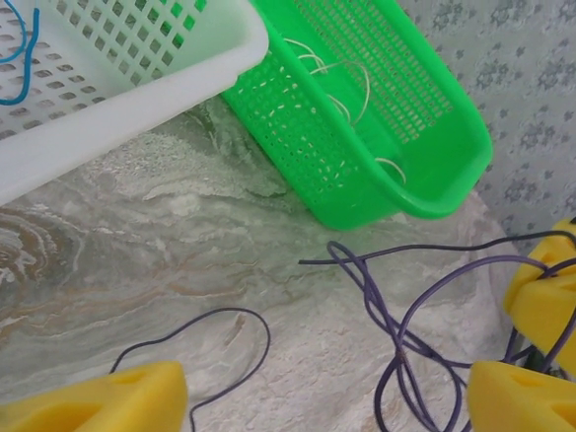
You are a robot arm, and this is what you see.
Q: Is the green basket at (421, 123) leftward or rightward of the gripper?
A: Right.
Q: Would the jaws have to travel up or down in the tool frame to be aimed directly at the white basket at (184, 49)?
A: Up.
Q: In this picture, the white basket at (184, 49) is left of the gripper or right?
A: Left.
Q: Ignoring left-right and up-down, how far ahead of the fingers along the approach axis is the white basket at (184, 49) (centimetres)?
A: 20.0 centimetres.
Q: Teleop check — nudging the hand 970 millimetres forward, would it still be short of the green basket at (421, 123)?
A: No.
